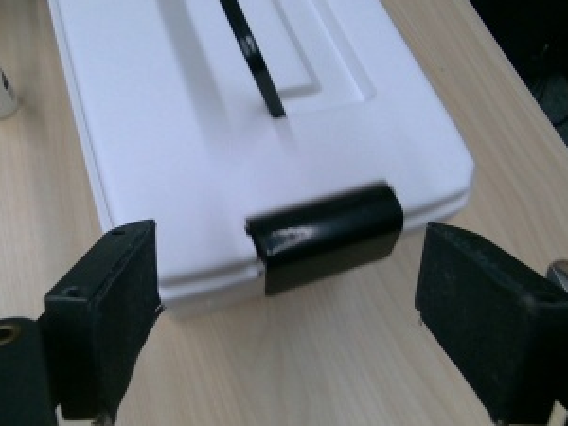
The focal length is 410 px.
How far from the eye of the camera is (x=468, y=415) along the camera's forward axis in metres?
0.307

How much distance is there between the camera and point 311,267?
182mm

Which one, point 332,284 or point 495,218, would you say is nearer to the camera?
point 332,284

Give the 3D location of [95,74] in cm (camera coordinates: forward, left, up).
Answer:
(18.3, 8.7, 6.4)

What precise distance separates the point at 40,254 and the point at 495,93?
457 mm

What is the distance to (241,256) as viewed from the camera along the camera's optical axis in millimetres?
165

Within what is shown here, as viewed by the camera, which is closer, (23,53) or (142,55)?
(142,55)

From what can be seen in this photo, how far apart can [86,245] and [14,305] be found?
0.202 feet

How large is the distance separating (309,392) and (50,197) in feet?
0.785

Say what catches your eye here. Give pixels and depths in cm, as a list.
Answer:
- box (197, 103): 18.8 cm

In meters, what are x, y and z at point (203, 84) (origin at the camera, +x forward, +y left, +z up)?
(0.193, 0.039, 0.061)

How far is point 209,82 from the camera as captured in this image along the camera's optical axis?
19.4 centimetres

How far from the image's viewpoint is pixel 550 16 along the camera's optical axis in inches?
52.46

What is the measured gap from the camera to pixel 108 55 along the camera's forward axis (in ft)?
0.617

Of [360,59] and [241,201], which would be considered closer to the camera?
[241,201]

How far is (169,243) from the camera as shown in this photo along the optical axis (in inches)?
6.29

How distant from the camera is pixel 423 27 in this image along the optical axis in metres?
0.467

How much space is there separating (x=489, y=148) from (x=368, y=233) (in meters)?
0.293
